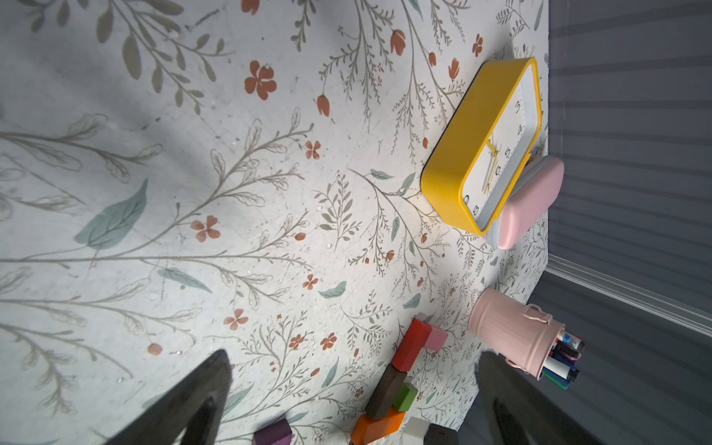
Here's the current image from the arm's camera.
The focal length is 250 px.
Checking alignment with the long orange block at (369,430): does the arm go left or right?
Answer:
right
How far is the dark brown block at (386,390) from my fingertips? Report lengths in centimeters. Digits only.
Answer:
24.4
In a straight line, how far is the purple block at (278,428) from the fingertips? Report lengths in centimeters. Digits only.
Answer:
17.1
Test item: indicate whether the pink block at (438,336) is located left or right of the gripper.
Answer:
right
Going 40 cm along the direction the fingers point: short of the pink block at (438,336) still? Write 1 for yes and 0 for no.
Answer:
0
